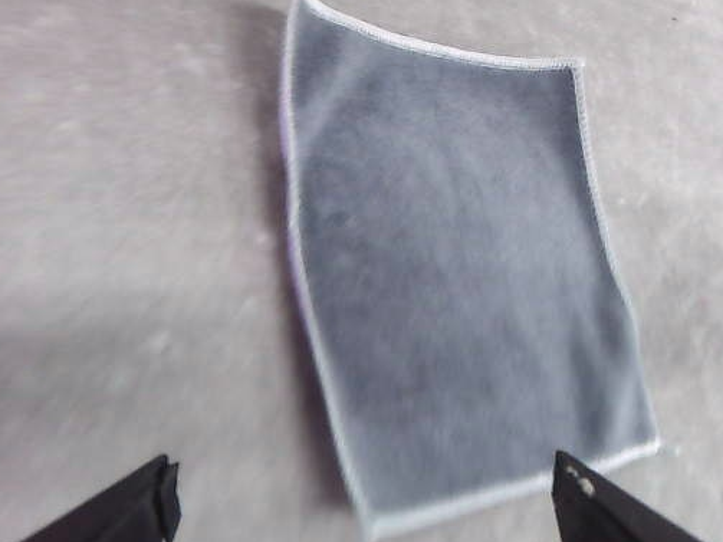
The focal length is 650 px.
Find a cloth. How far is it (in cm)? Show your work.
Position in the image: (467, 315)
Opposite edges: (411, 39), (505, 497)
Size in pixels = √((505 − 411)² + (497 − 39)²) = 468 px
True size ≈ 26.2 cm
Distance = focal length × true size / size in pixels = 650 × 26.2 / 468 = 36.4 cm
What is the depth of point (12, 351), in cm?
23.1
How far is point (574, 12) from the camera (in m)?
0.488
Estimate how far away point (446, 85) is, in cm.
39.0
